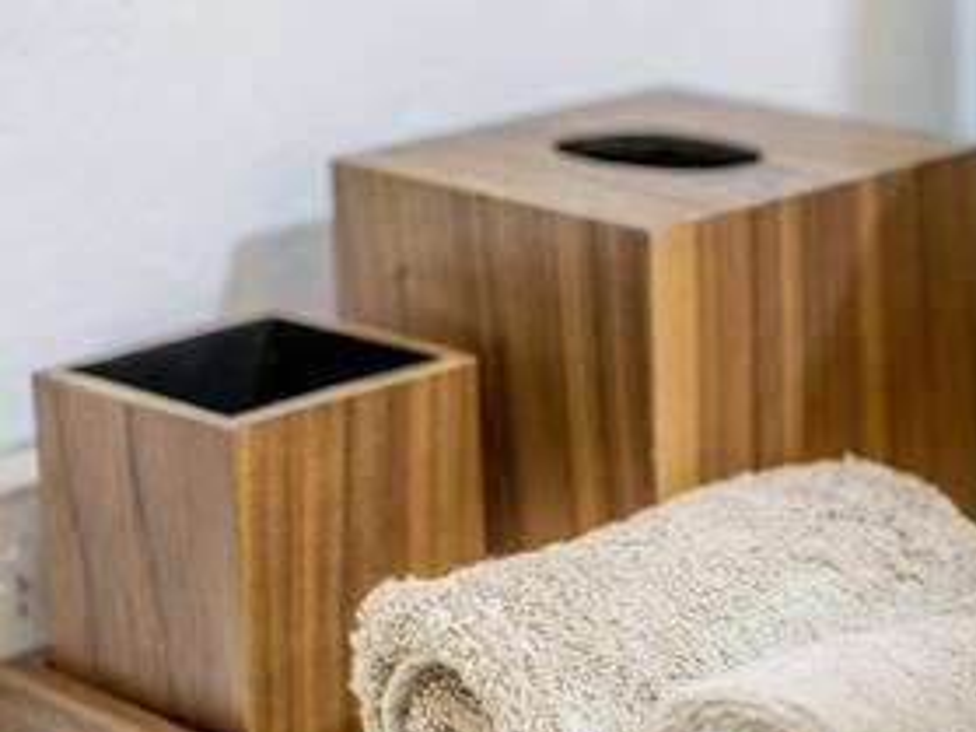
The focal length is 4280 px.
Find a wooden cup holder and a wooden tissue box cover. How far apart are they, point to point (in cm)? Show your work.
Wooden cup holder: pixel (250, 520), depth ≈ 108.3 cm
Wooden tissue box cover: pixel (680, 295), depth ≈ 113.1 cm
Gap across the image ≈ 12.3 cm
Depth gap = 113.1 − 108.3 = 4.8 cm
Total distance = √(gap across the image² + depth gap²) = √(12.3² + 4.8²) = 13.2 cm
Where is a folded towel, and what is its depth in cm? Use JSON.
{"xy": [627, 632], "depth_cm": 104.0}
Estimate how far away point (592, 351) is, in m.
1.145
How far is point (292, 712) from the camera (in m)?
1.109
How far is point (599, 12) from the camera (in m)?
1.307
